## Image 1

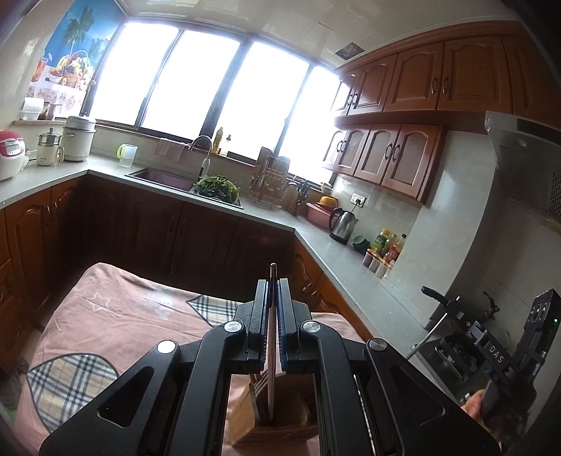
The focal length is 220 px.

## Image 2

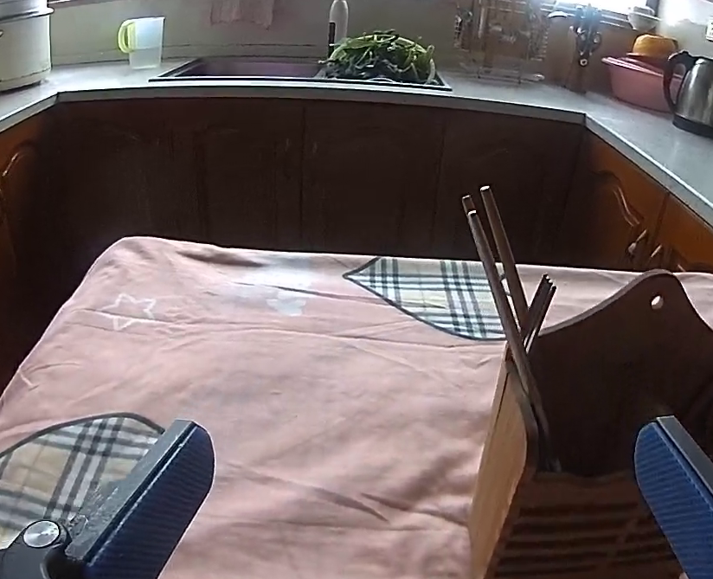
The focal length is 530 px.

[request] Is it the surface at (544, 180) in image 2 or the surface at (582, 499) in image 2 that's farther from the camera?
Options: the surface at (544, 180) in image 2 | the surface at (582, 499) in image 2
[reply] the surface at (544, 180) in image 2
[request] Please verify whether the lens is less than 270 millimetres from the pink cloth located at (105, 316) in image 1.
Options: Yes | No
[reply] No
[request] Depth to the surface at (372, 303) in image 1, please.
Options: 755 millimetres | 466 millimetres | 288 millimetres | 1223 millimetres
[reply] 755 millimetres
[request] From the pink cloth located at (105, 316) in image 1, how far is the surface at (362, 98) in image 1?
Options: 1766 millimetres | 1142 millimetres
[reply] 1766 millimetres
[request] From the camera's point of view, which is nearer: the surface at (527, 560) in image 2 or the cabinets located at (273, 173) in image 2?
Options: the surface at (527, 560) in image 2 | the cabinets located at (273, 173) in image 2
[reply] the surface at (527, 560) in image 2
